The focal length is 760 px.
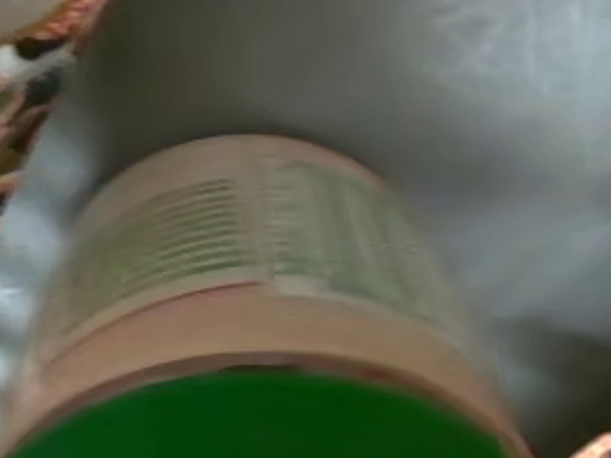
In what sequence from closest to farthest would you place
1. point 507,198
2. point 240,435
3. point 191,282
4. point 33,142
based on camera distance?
point 240,435 < point 191,282 < point 33,142 < point 507,198

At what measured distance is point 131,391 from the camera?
0.241 ft

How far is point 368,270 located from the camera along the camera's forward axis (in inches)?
3.76

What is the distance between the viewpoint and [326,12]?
0.114 metres

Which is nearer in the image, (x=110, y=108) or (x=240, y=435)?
(x=240, y=435)

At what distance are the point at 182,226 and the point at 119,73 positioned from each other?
0.104 feet

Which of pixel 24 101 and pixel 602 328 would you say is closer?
pixel 24 101

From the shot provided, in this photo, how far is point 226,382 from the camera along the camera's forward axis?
7.2cm

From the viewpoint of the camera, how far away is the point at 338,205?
109 millimetres

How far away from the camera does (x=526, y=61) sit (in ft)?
0.397

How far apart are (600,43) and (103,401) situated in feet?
0.307

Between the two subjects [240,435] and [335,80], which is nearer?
[240,435]

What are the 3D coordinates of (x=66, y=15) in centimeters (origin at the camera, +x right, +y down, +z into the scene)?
(-2.7, -2.4, 8.2)

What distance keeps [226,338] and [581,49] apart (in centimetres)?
7.8

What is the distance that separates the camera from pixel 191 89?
11.8cm

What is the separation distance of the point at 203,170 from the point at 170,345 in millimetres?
40

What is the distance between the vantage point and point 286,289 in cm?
8.6

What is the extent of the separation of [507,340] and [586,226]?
27 mm

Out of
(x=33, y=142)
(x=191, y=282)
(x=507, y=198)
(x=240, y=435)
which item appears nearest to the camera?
(x=240, y=435)

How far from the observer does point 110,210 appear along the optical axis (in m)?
0.113

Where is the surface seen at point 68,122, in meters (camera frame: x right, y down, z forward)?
(-0.038, -0.017, 0.119)

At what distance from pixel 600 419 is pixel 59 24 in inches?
4.52

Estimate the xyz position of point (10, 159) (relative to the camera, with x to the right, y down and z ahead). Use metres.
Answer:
(-0.043, -0.010, 0.108)
